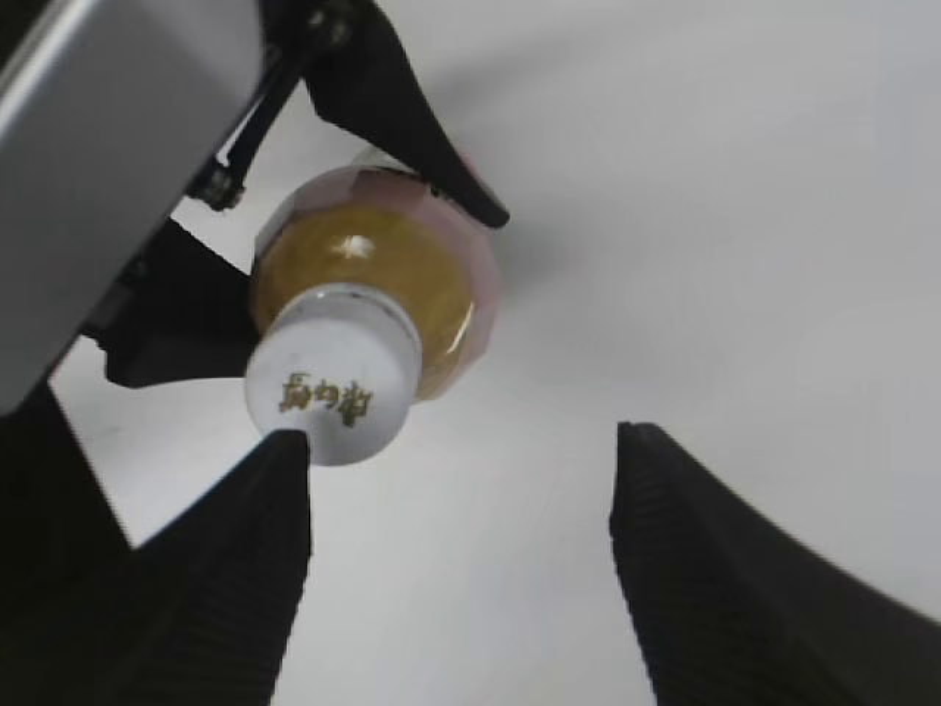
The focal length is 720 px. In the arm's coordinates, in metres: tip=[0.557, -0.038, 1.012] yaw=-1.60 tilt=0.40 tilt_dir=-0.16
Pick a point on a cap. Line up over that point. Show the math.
Cap: at (328, 399)
Spot straight below the gripper: (431, 366)
Gap right in the image ≈ -0.023 m
Gap up in the image ≈ 0.012 m (as if seen from straight overhead; perspective puts the point's pixel below the landing spot)
Image right, in the arm's axes = (cos(yaw), sin(yaw)) = (cos(-1.60), sin(-1.60)) = (-0.029, -1.000)
Image up, in the arm's axes = (-sin(yaw), cos(yaw)) = (1.000, -0.029)
Move = gap right * image right + gap up * image up = -0.023 * (-0.029, -1.000) + 0.012 * (1.000, -0.029) = (0.013, 0.023) m
Goal = tip + move = (0.557, -0.038) + (0.013, 0.023) = (0.570, -0.015) m
Distance to move = sqrt(0.013^2 + 0.023^2) = 0.026 m
Lined up to begin with (within 0.02 m)? 0.026 >= 0.02, so no
